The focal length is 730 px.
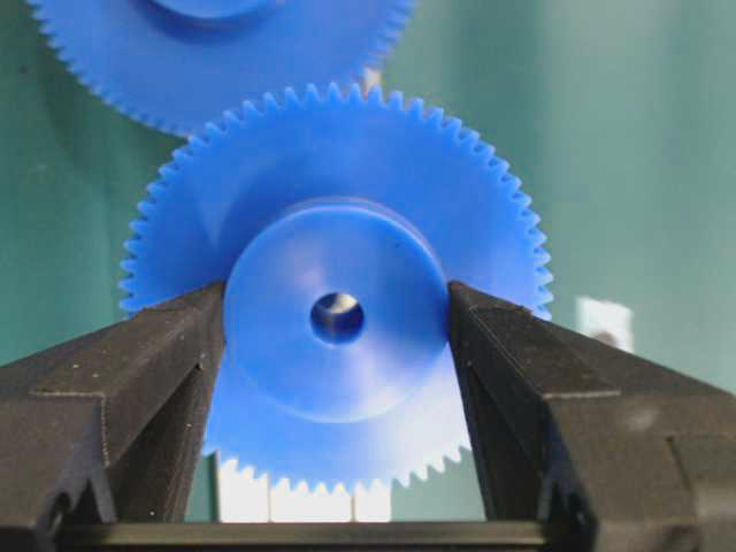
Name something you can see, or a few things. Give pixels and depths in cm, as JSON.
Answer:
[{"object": "small gear", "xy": [346, 173], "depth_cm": 16.3}]

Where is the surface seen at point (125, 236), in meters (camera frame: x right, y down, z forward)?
(-0.082, -0.013, 0.263)

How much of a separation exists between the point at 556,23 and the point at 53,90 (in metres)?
0.18

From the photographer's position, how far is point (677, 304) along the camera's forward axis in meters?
0.25

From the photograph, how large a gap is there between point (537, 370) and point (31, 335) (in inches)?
8.44

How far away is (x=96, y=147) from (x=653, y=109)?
0.645 ft

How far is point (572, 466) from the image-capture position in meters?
0.09

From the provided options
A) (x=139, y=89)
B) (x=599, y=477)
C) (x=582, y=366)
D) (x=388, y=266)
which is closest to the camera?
(x=599, y=477)

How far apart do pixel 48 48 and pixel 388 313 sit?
0.18 m

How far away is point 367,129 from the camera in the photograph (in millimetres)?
160

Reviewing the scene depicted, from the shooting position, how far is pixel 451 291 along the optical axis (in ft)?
0.52

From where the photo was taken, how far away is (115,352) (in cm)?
11.3

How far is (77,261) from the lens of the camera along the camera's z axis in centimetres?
26.4

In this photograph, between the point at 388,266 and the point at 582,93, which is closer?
the point at 388,266

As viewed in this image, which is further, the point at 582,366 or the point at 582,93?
the point at 582,93

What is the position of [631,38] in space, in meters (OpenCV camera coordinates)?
(0.094, -0.079, 0.248)

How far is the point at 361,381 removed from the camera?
16.0cm

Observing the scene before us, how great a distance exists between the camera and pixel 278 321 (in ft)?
0.51
